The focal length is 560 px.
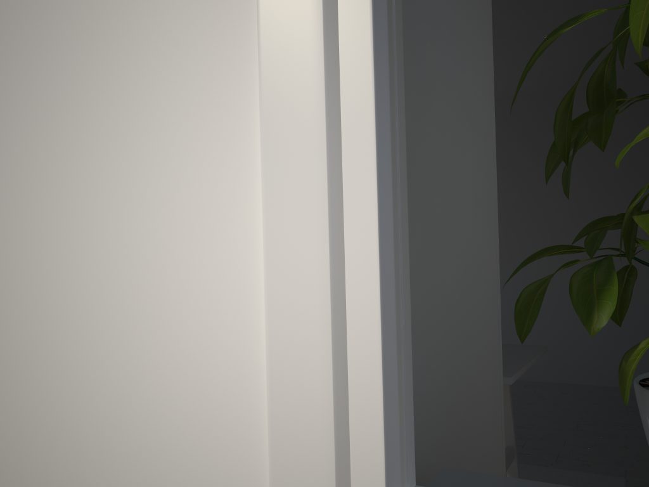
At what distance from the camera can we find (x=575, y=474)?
2743 millimetres

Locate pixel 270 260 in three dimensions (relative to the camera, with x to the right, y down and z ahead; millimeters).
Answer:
(-29, -2, 300)

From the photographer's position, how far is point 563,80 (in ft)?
15.5

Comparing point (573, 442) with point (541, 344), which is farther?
point (541, 344)

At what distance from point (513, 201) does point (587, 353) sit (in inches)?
57.8

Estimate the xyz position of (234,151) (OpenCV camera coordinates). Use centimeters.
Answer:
(-5, -6, 32)

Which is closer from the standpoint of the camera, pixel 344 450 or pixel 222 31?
pixel 344 450

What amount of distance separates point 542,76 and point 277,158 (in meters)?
4.89

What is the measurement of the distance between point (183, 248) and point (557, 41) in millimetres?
4220

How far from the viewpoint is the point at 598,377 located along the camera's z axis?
4.76m

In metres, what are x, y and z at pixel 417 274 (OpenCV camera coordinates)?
(0.10, 0.01, 0.59)

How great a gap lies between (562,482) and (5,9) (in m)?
2.86

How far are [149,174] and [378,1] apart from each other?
0.17m

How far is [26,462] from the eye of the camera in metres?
0.42

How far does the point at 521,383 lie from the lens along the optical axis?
4935mm

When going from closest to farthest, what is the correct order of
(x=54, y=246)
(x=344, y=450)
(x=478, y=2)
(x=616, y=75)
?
(x=344, y=450), (x=54, y=246), (x=478, y=2), (x=616, y=75)

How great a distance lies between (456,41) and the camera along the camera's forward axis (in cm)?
75

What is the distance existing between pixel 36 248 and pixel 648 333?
16.7 ft

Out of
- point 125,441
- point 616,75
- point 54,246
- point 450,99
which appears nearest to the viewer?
point 125,441

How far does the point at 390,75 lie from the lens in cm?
27

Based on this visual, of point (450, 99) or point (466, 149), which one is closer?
point (450, 99)

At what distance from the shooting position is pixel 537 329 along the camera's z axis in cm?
500

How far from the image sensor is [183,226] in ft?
1.11
